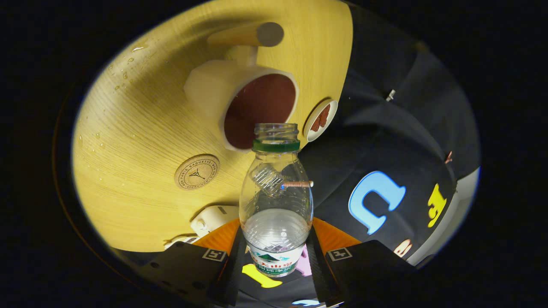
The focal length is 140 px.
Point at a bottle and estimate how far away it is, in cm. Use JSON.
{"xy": [277, 205], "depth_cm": 8.6}
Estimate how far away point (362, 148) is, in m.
0.638
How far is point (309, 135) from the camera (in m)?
0.533
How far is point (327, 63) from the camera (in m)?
0.281
